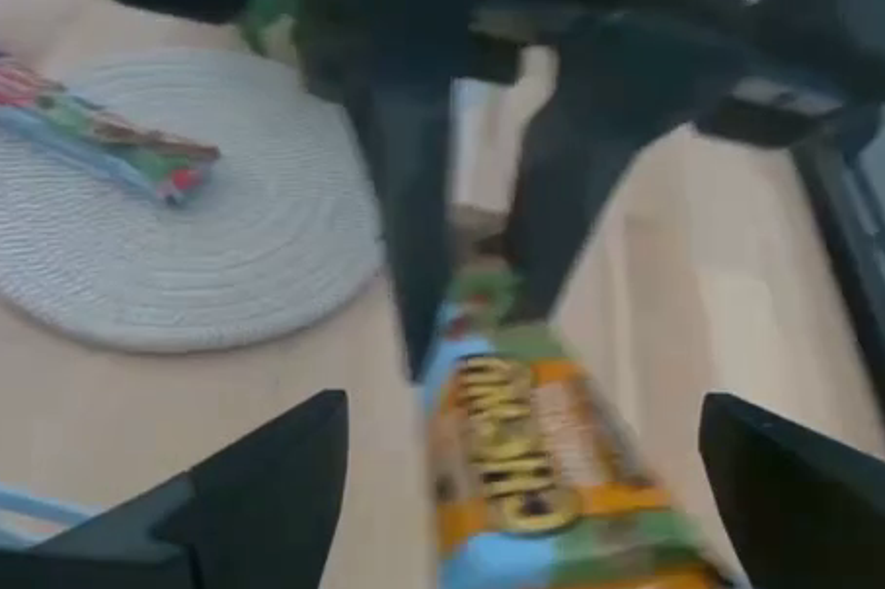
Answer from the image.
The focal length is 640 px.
With respect to the fingertips, the red bar shows up on the left side of the frame.
In this shot, the vertical image direction of the red bar with respect to the round woven disc is up.
Side of the gripper the round woven disc is on (as seen in the image): left
